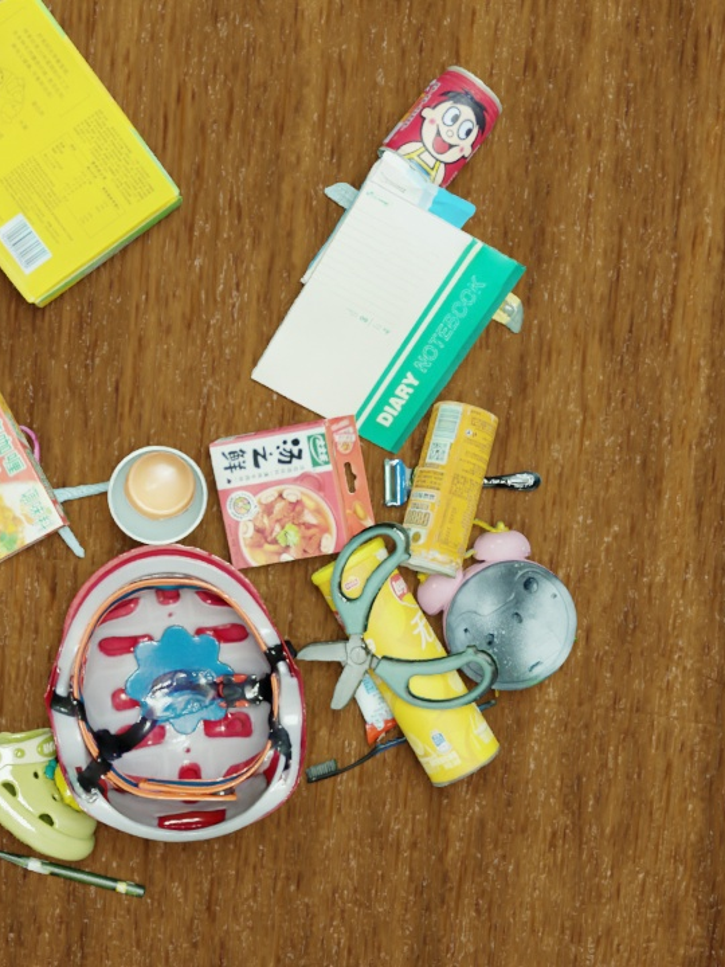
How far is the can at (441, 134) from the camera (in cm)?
105.1
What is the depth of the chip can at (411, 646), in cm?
107.8
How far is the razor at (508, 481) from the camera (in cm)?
110.5
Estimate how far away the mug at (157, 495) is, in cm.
103.3
